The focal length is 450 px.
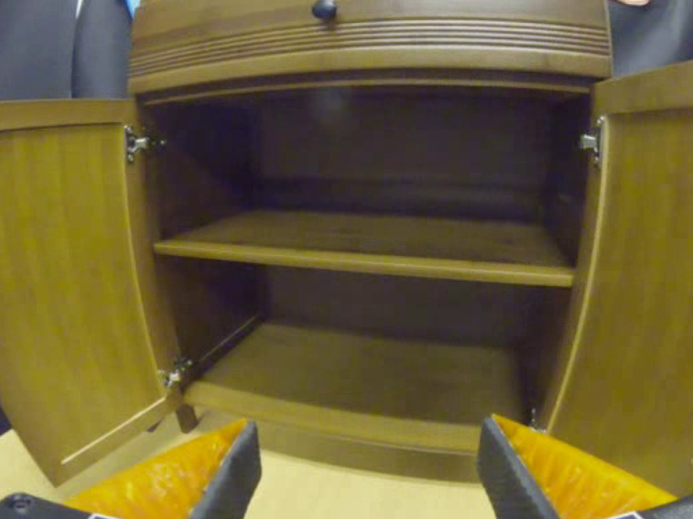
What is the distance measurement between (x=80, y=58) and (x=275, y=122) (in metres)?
0.775

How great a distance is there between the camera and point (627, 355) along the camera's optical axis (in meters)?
0.289

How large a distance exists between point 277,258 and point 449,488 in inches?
17.91

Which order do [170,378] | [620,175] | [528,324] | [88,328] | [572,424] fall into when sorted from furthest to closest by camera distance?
1. [528,324]
2. [170,378]
3. [88,328]
4. [572,424]
5. [620,175]

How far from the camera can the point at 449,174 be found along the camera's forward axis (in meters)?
0.761

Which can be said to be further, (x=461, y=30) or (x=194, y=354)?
(x=194, y=354)

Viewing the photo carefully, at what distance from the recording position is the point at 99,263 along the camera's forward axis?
1.603ft

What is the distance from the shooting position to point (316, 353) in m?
0.806

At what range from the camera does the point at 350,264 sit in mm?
482

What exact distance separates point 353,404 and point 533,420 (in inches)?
10.83

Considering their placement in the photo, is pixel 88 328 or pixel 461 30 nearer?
pixel 461 30

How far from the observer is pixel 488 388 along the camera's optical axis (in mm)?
667

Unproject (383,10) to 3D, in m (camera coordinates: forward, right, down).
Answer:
(0.379, 0.035, -0.294)

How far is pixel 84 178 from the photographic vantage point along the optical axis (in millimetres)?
445

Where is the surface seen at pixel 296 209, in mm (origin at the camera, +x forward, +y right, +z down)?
(814, -96, -108)

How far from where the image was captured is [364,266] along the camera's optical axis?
18.87 inches

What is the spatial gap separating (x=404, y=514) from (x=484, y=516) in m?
0.113

